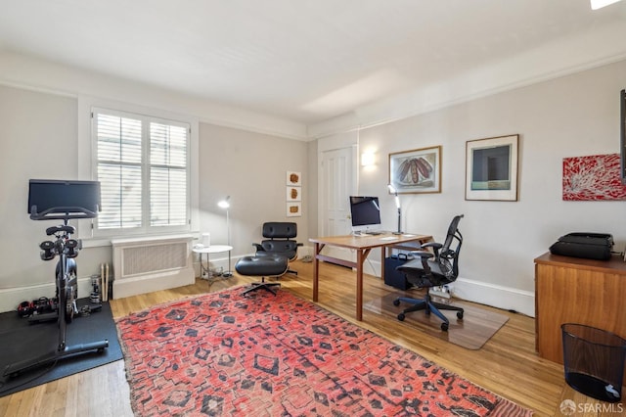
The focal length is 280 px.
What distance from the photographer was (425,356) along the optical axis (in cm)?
222

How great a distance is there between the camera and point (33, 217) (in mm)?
2264

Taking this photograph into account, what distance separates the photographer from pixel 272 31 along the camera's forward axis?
2600 mm

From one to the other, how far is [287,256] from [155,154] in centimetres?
241

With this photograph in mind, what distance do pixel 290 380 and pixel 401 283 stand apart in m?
2.33

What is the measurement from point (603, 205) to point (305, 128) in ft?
15.1

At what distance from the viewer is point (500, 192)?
3221mm

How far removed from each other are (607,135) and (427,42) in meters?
1.87

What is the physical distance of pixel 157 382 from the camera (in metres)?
1.91

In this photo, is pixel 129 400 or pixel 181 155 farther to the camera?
pixel 181 155

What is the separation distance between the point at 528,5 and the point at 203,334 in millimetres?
3936

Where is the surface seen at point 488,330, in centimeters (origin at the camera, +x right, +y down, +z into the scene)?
(169, 117, 268)

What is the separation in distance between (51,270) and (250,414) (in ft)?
10.7

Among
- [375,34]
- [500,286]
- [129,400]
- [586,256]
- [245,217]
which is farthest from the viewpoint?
[245,217]

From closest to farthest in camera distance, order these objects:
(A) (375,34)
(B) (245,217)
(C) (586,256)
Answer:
(C) (586,256) < (A) (375,34) < (B) (245,217)

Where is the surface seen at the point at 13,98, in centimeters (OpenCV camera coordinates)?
(-334, -123, 310)

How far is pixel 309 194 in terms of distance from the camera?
5914 mm

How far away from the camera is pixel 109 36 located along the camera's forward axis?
2.66 meters

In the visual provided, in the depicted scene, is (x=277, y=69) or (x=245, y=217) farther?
(x=245, y=217)

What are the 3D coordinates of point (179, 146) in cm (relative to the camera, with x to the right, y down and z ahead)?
(-203, -95, 423)

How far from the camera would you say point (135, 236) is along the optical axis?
3.83m

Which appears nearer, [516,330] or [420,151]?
[516,330]

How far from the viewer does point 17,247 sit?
3.13m
